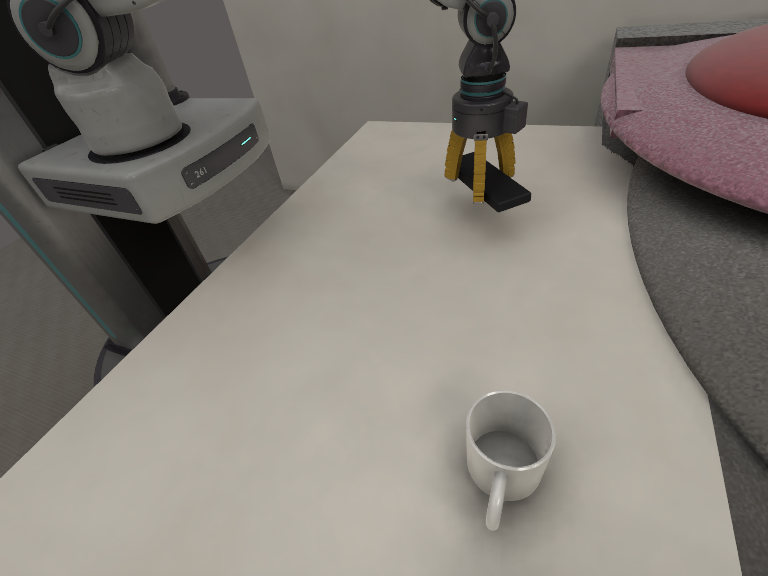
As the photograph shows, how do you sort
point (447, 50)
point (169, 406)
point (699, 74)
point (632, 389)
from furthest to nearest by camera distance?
1. point (447, 50)
2. point (699, 74)
3. point (169, 406)
4. point (632, 389)

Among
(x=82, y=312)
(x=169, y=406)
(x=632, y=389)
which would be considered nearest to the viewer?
(x=632, y=389)

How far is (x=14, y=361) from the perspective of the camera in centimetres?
129.5

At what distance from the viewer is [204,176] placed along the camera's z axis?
2.019 feet

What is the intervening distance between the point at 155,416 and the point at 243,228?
134.3cm

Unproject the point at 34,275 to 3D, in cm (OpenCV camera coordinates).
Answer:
(-144.5, -5.2, 165.9)

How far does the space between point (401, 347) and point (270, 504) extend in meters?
0.233

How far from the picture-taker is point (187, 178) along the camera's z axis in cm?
59.3

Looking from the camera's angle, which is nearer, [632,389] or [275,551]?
[275,551]

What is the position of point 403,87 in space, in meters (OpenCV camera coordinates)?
(0.069, -0.709, 1.419)

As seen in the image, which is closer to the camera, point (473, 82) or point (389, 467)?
point (389, 467)

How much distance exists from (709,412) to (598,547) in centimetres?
19.5

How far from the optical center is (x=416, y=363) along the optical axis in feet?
1.670

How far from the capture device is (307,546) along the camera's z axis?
371 millimetres

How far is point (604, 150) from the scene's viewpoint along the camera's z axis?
2.822 ft

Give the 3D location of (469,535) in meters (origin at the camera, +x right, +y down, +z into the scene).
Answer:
(0.077, 0.223, 0.362)

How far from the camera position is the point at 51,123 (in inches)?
25.96

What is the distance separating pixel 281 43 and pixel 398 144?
823 mm

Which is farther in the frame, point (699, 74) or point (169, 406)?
point (699, 74)

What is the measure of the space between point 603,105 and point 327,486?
2.761 feet

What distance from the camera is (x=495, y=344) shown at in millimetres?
516

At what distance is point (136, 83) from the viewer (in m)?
0.553

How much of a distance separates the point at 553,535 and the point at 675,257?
1.351 feet
